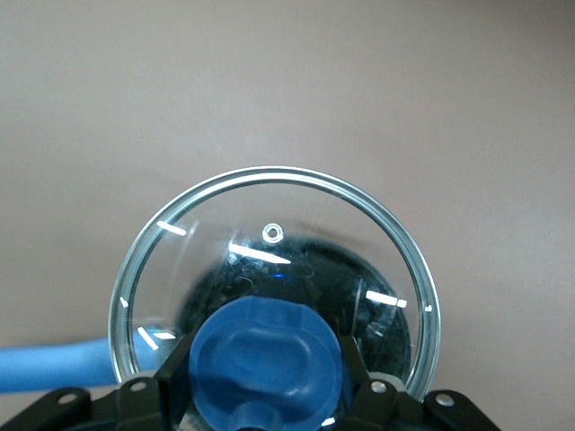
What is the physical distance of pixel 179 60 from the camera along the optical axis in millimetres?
322

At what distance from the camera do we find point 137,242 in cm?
17.8

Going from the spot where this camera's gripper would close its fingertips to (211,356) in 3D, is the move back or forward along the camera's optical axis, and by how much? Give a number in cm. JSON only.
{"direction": "back", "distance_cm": 3.3}

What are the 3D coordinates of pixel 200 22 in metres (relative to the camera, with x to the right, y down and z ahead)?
(-0.083, -0.183, 0.322)

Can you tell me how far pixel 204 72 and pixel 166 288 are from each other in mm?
199

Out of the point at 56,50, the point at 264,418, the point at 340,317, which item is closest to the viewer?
the point at 264,418

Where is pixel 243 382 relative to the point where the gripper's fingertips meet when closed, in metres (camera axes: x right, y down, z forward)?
(-0.008, 0.000, -0.032)

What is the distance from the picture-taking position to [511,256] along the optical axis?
1.089 ft

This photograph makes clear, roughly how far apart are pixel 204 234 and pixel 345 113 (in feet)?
0.563

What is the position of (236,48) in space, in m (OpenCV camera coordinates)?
(-0.050, -0.159, 0.323)

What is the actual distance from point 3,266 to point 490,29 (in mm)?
510

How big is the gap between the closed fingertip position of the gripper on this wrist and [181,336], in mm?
49

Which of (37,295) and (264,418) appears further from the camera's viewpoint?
(37,295)

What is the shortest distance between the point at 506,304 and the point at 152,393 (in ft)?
1.110

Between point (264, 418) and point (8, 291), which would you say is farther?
point (8, 291)

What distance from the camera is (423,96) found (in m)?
0.327

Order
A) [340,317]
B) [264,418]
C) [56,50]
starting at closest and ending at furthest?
[264,418] < [340,317] < [56,50]

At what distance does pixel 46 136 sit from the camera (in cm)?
32.1

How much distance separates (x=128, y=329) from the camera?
0.597ft

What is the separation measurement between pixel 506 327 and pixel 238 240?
27.3 cm

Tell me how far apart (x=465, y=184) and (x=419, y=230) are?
2.46 inches

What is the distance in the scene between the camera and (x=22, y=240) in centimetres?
32.2

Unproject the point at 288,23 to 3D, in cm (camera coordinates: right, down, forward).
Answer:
(-0.1, -18.3, 32.3)

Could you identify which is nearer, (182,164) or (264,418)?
(264,418)

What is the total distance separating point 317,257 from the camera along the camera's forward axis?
0.185 meters

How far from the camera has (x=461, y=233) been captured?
33.1cm

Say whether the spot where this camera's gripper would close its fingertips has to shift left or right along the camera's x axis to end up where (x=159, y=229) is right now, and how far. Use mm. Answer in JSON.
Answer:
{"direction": "left", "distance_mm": 56}
